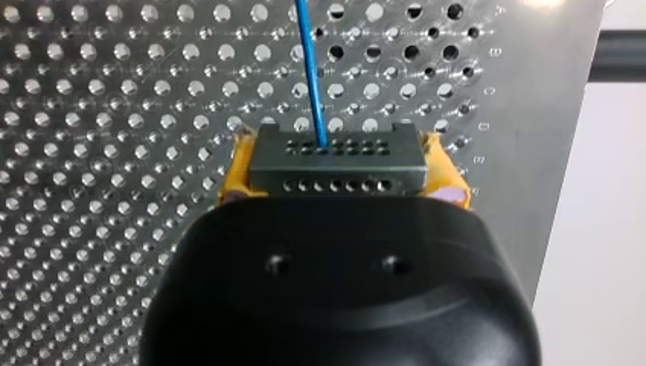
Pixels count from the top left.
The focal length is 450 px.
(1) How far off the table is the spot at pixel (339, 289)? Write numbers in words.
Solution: Twenty centimetres
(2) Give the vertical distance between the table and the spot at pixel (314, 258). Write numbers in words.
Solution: Nineteen centimetres
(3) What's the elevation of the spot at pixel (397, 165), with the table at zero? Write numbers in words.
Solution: Fifteen centimetres
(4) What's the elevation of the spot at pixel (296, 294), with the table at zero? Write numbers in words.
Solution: Twenty centimetres
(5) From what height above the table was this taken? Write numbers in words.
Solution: Twenty-five centimetres
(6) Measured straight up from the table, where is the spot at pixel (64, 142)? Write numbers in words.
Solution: Zero centimetres
